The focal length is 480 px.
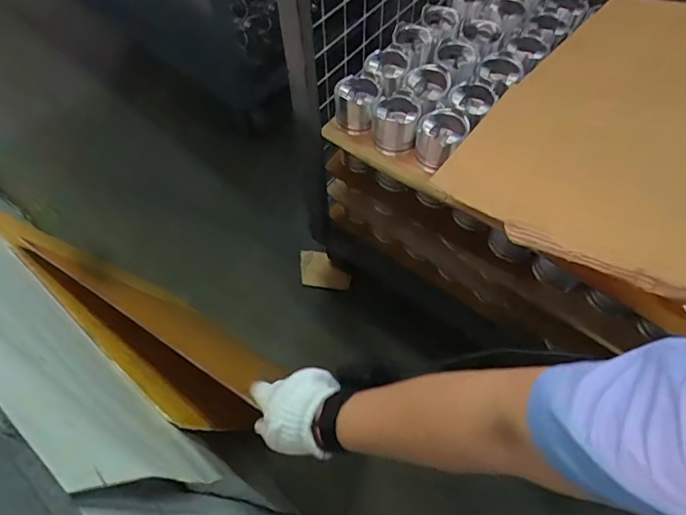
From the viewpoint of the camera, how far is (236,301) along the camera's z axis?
4.925 feet

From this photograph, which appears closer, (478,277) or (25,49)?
(478,277)

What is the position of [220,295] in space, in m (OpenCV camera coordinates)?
(-0.384, 0.119, 1.501)

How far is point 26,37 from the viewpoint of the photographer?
4.973 ft

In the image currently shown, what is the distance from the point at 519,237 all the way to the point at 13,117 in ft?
5.549

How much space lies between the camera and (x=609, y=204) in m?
1.253

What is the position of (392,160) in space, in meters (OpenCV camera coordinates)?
(0.097, -0.192, 0.942)

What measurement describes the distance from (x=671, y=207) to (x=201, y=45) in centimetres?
130.7

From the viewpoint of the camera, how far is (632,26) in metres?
0.886

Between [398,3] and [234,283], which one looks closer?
[398,3]

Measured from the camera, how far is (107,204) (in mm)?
1422

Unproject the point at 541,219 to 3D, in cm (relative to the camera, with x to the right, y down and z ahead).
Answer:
(54.2, -10.3, 130.6)

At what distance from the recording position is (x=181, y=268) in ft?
4.886

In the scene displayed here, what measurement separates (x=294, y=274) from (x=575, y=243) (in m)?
0.820

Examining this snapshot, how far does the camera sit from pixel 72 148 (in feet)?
4.421

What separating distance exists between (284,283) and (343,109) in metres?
0.672

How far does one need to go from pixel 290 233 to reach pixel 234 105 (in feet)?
1.551

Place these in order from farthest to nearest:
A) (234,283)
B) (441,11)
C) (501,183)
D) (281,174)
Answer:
(234,283)
(281,174)
(501,183)
(441,11)

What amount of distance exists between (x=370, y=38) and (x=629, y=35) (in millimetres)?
494

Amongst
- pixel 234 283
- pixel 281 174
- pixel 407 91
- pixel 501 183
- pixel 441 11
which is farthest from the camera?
pixel 234 283

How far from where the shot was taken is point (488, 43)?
104.0 centimetres

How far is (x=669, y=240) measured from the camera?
1232 millimetres

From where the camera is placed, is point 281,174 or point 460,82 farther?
point 281,174
